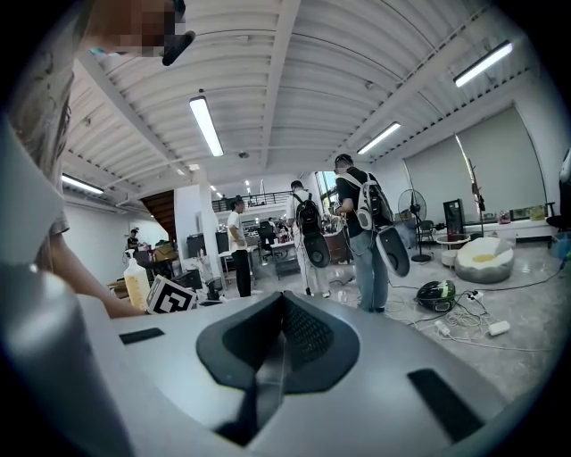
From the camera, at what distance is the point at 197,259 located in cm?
237.1

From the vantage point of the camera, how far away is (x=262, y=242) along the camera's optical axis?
3746mm

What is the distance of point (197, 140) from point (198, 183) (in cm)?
123.4

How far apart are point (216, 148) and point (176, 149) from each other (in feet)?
3.123

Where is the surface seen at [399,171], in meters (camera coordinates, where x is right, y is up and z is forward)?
(3.358, 1.619, 3.148)

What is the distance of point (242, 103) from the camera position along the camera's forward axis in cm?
145.4

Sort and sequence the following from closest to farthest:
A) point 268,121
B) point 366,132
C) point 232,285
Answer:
point 268,121 → point 366,132 → point 232,285

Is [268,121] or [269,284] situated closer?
[268,121]

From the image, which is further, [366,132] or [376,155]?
[376,155]

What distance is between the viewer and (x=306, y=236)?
1714 millimetres

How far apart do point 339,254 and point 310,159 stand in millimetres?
2689

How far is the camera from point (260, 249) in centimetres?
374.3

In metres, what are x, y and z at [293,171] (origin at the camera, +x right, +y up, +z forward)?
(0.181, 1.479, 3.503)

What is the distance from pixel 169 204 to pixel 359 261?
16.004ft

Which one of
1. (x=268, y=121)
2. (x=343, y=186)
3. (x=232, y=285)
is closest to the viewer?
(x=343, y=186)

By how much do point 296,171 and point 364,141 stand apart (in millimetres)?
1931

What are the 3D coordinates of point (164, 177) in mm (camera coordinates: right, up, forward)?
(-3042, 1224, 2566)

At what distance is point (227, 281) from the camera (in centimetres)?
290.9

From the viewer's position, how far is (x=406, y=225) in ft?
9.650

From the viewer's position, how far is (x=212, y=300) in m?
0.438

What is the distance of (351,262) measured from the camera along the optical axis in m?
3.038

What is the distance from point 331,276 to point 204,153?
3.589 metres
